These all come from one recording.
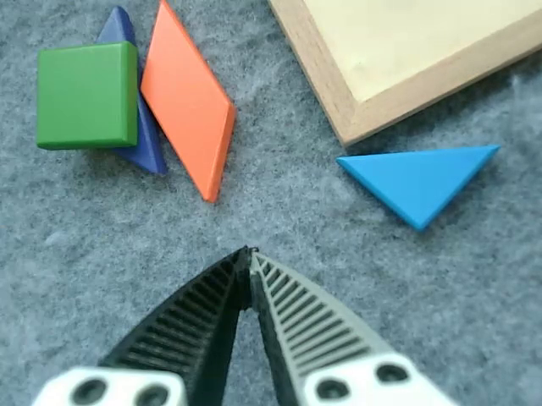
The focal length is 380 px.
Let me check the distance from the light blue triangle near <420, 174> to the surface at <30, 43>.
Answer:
15.4 cm
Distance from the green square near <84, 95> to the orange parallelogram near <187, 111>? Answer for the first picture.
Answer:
3.4 cm
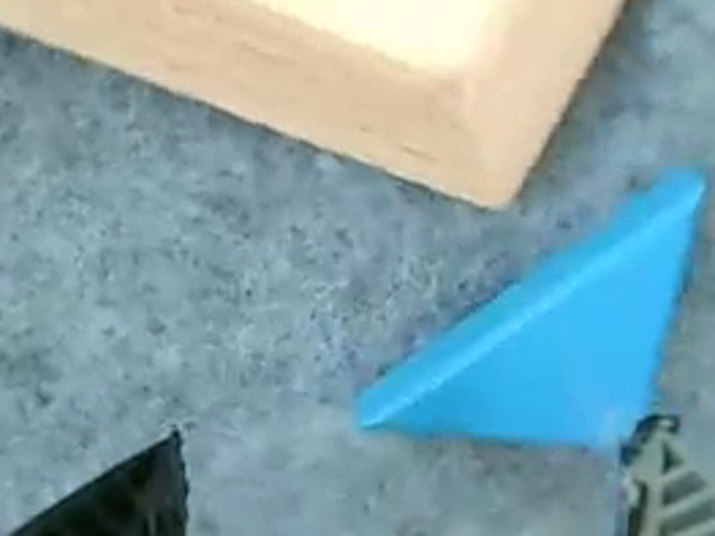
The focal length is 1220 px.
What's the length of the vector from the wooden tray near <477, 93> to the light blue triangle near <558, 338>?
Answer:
2.8 cm
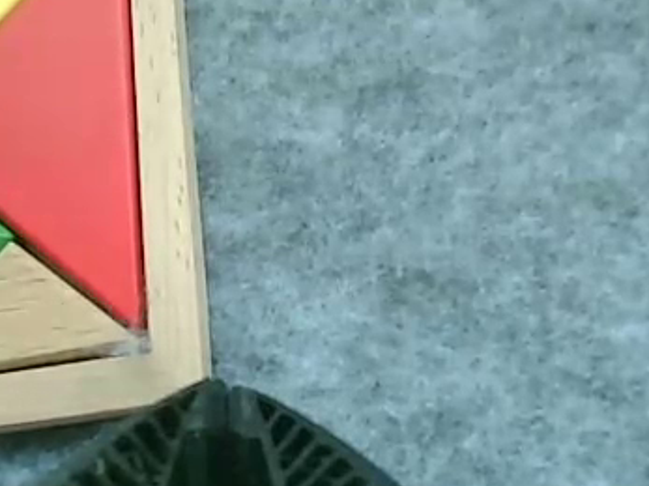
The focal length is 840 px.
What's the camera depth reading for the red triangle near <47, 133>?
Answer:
16.0 cm
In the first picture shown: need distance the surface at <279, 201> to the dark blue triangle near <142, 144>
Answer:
5.1 cm
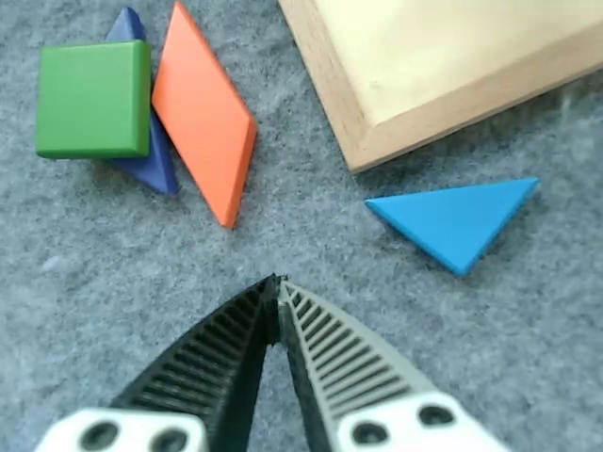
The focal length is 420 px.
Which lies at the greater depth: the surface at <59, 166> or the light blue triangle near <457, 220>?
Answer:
the surface at <59, 166>
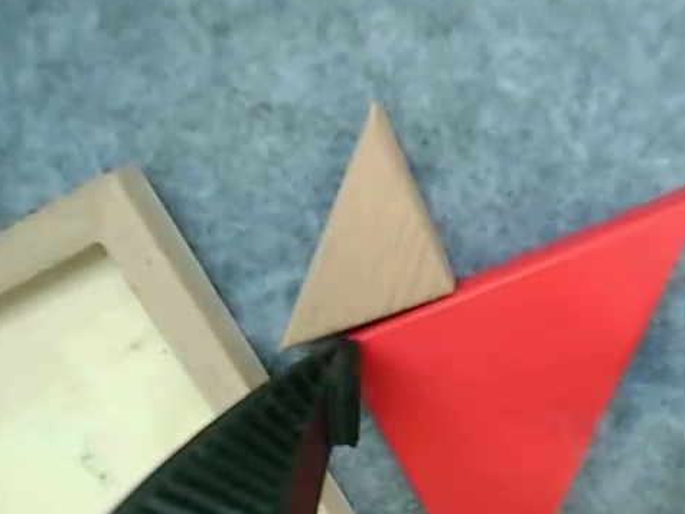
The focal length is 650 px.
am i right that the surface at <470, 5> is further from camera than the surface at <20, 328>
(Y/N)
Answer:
N
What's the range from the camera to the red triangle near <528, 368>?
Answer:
10.7 cm
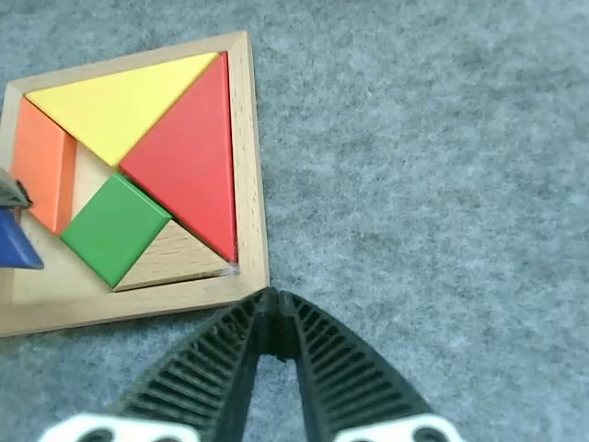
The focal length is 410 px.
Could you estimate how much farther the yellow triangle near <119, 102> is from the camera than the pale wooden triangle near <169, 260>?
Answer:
2.6 cm
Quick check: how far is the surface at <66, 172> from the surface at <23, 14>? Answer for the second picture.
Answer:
2.1 cm
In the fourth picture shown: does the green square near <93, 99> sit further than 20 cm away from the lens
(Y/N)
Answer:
N
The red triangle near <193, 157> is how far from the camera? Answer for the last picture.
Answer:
16.4 cm
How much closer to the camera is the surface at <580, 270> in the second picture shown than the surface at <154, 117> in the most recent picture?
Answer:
3.9 cm
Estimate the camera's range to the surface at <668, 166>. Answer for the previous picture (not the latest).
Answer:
10.1 cm
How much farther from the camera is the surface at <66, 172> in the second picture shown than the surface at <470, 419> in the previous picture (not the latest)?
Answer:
2.1 cm
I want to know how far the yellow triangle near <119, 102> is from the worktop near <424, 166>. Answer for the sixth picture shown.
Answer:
13.0 cm
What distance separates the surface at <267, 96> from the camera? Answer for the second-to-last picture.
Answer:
11.2 cm
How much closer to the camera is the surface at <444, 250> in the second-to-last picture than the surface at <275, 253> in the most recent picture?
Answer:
4.1 cm
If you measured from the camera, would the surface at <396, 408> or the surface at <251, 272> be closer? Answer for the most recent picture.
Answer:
the surface at <396, 408>
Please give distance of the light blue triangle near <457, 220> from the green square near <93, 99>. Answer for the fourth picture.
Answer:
11.0 cm
